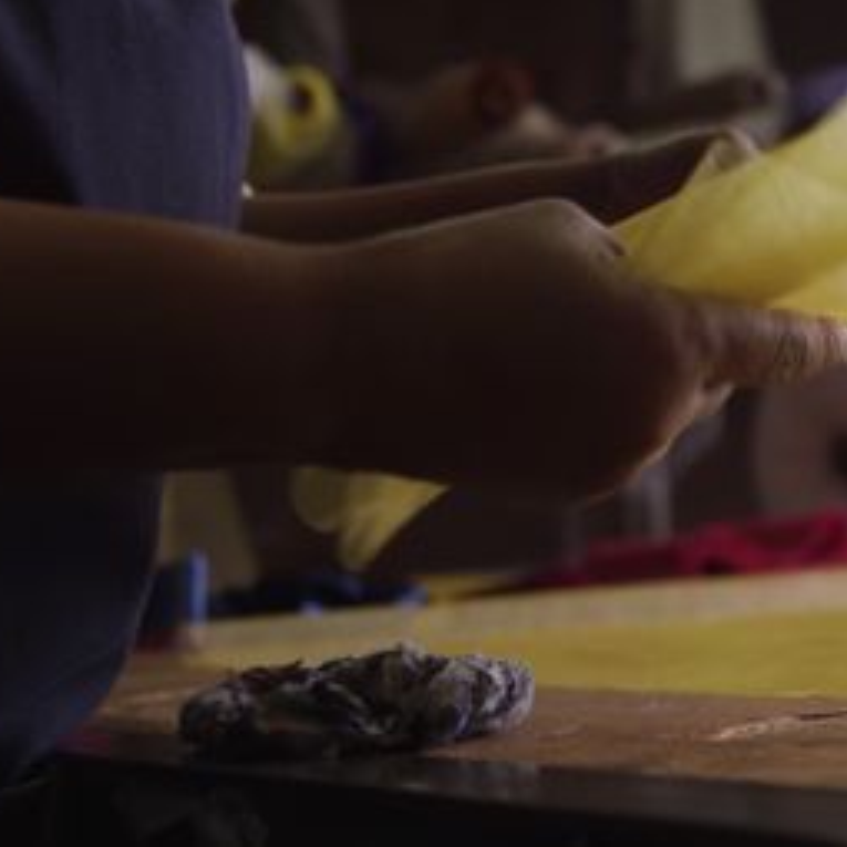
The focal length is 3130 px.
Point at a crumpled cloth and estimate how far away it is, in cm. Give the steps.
Position in the image: (357, 705)
Opposite edges: (181, 722), (533, 689)
Span in the image = √((533 - 181)² + (722 - 689)²) = 354 px
Actual span ≈ 13.0 cm
Depth = focal length · actual span / span in the image = 3130 · 13.0 / 354 = 114.9 cm
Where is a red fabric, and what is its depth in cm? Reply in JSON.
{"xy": [719, 553], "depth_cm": 232.7}
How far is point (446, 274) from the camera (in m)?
0.996
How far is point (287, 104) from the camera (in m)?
2.493
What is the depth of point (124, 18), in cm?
119.1
